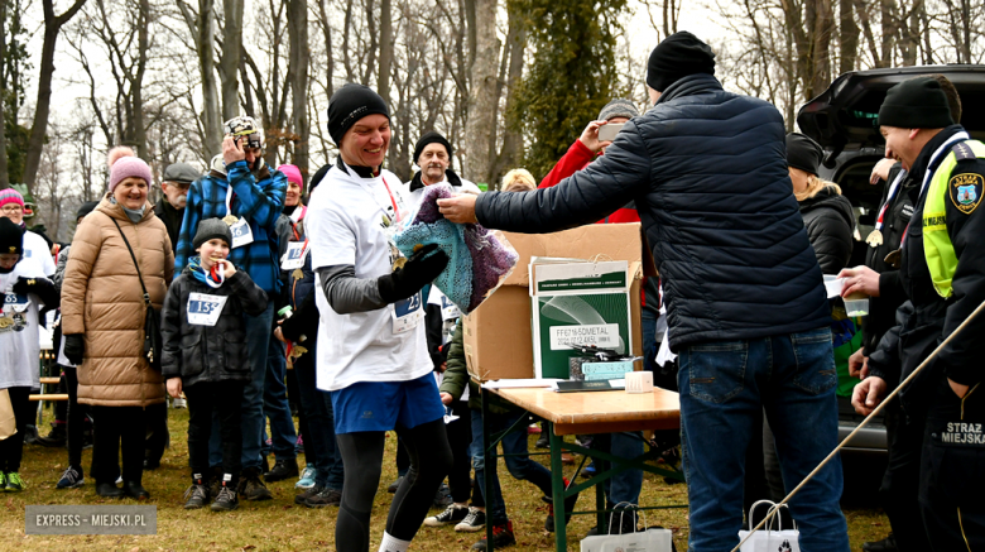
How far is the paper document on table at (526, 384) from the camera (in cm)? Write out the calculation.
Edges: (481, 384), (556, 383)
Actual size ~ 33.6 cm
Size in pixels = sqrt((556 - 481)**2 + (384 - 383)**2) = 75 px
Focal length ~ 880 px
Distance = focal length * actual size / size in pixels = 880 * 33.6 / 75 = 394.2 cm
